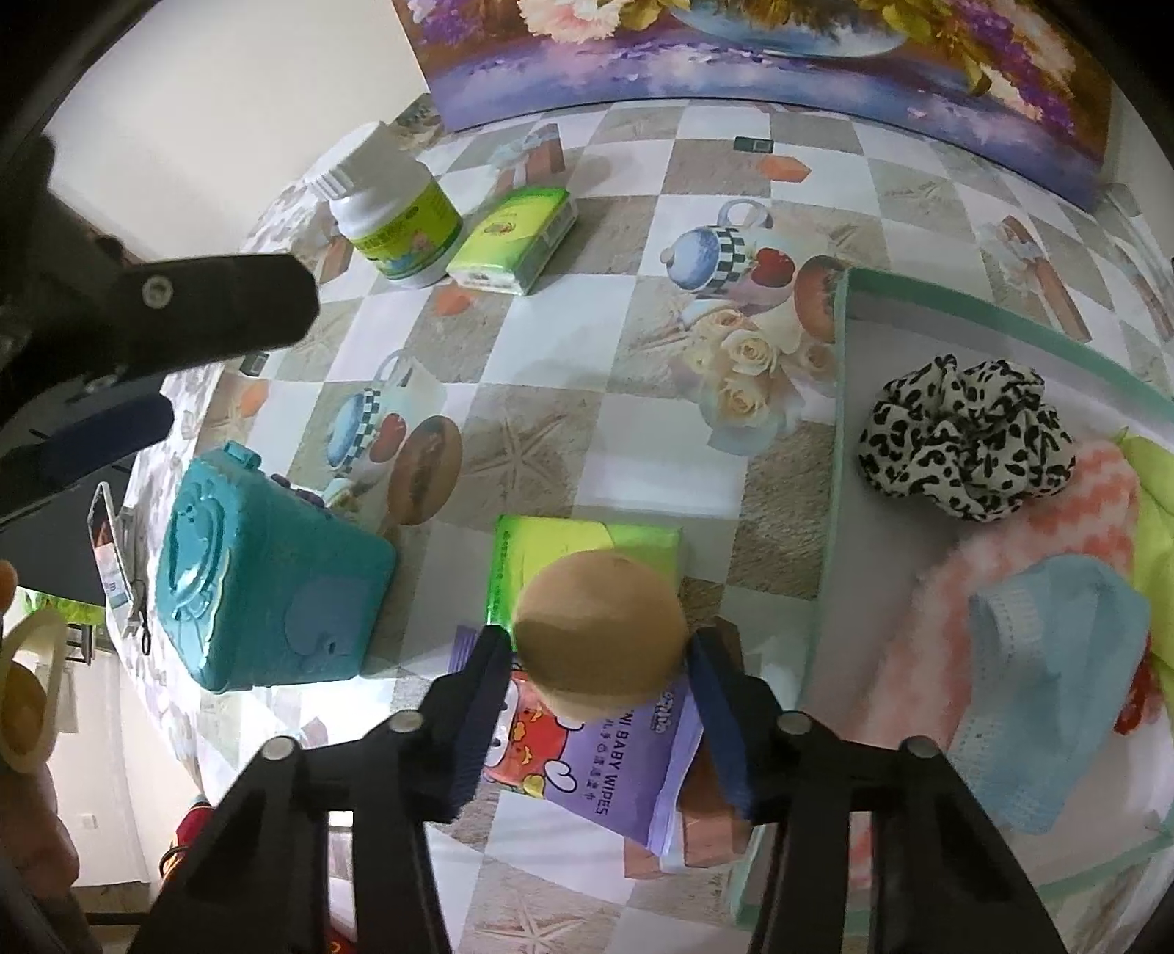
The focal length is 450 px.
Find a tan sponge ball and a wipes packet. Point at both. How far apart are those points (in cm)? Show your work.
Tan sponge ball: at (599, 635), depth: about 11.2 cm
Wipes packet: at (610, 764), depth: about 12.6 cm
Gap across the image: about 4.7 cm
Depth gap = 12.6 - 11.2 = 1.4 cm
Total distance = sqrt(gap across the image^2 + depth gap^2) = sqrt(4.7^2 + 1.4^2) = 4.9 cm
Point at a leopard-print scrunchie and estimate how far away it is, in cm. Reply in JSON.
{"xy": [962, 441], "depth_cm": 10.4}
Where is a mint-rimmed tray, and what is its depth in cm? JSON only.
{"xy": [841, 412], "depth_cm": 12.1}
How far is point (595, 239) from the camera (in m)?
0.205
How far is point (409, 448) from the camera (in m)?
0.203
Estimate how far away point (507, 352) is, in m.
0.200
